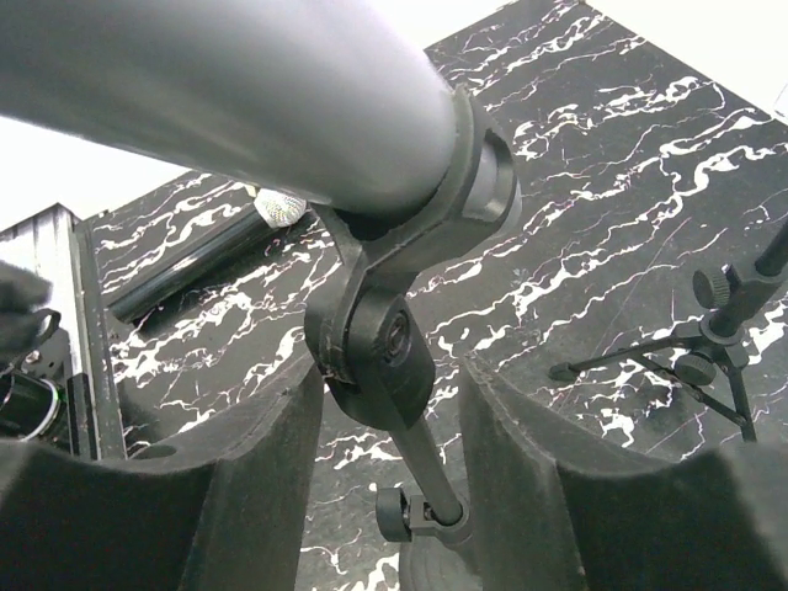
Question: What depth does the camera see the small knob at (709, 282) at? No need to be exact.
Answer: Around 23 cm.

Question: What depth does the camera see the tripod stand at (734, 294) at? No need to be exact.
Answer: Around 24 cm.

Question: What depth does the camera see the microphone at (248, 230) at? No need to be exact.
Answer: Around 51 cm.

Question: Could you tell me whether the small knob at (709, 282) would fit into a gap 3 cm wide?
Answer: Yes.

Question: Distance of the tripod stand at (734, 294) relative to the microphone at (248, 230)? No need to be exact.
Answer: Around 43 cm.

